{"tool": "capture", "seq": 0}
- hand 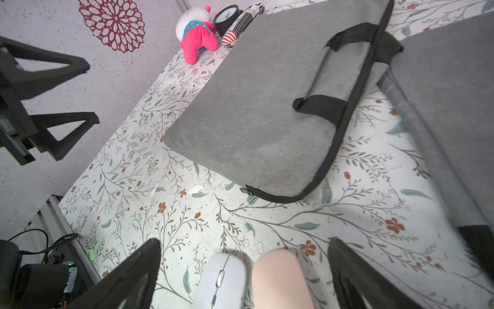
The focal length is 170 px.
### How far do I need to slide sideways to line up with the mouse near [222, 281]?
2.6 centimeters left.

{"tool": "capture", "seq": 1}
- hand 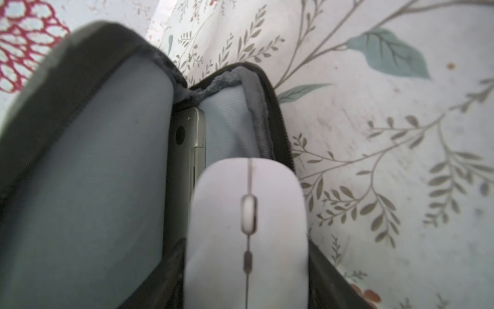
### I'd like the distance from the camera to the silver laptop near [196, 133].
~13.7 centimeters.

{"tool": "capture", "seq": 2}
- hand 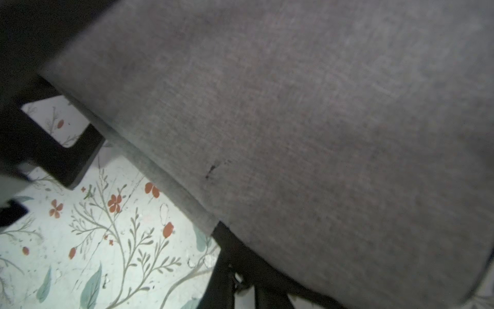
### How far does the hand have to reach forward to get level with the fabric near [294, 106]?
~1.1 centimeters.

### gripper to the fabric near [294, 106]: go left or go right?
Right.

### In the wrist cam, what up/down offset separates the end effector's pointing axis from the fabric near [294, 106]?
7.1 centimeters up.

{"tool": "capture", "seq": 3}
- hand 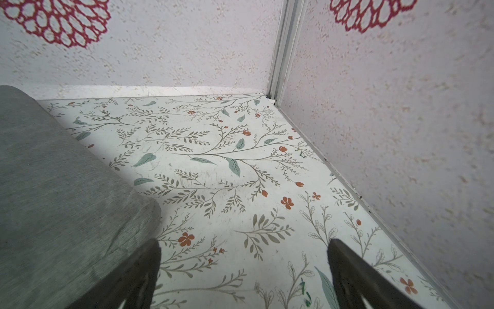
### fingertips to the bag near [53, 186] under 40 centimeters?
Yes.

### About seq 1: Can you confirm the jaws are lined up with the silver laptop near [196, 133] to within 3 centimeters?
No.

